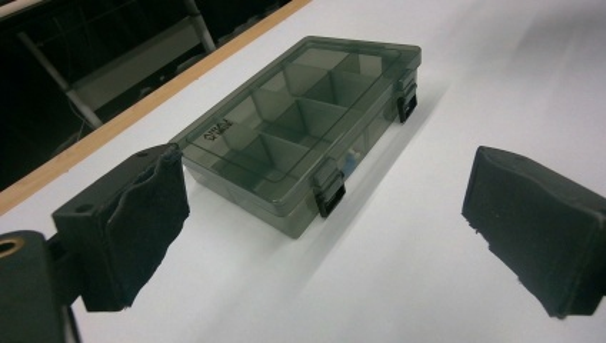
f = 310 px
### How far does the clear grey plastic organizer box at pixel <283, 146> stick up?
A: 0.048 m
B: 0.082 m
A

